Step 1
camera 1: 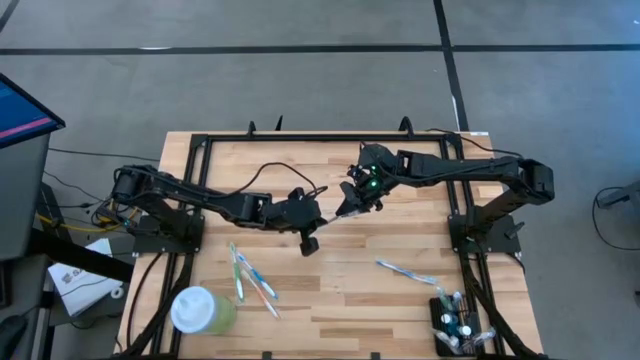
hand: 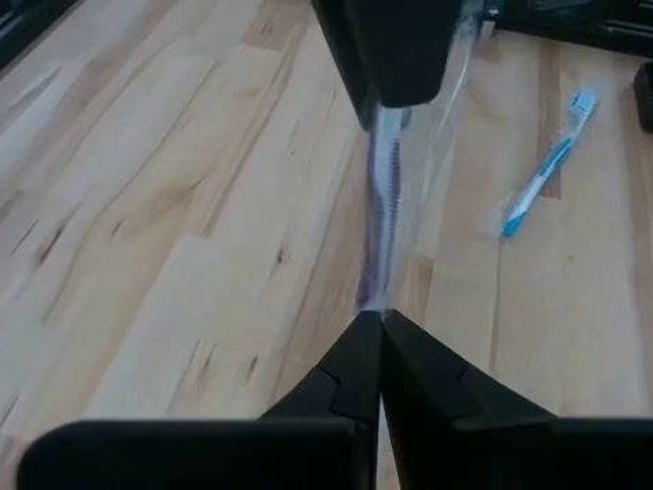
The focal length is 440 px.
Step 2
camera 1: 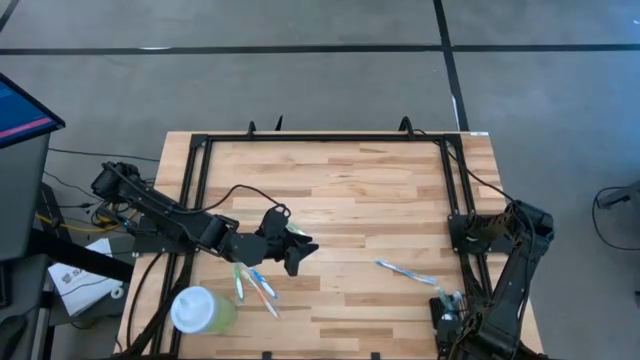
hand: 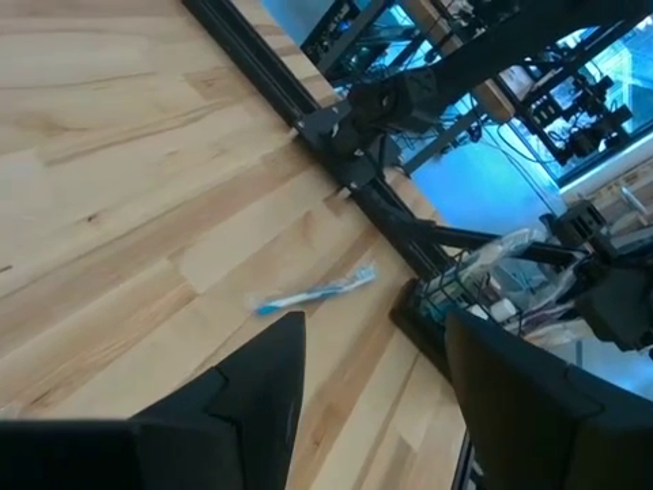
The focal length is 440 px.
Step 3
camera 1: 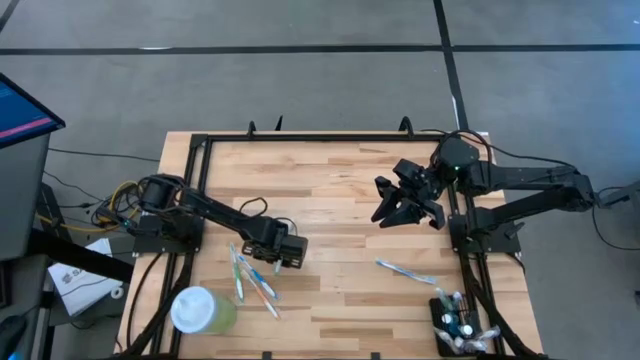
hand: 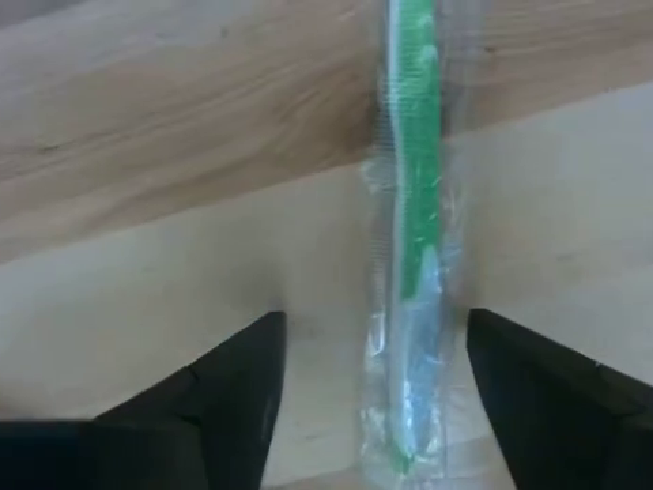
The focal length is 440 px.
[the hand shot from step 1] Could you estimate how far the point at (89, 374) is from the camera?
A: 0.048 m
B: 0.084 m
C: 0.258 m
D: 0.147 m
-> C
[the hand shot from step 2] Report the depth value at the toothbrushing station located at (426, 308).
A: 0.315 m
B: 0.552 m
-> B
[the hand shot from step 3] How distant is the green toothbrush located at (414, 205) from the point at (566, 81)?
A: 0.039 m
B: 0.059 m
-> A
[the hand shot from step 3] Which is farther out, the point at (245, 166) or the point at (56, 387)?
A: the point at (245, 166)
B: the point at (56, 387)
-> B
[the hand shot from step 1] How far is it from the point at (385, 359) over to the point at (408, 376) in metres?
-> 0.012 m
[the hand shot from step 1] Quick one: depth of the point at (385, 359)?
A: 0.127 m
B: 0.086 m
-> B
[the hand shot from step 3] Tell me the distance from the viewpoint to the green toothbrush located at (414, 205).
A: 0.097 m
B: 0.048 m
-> A
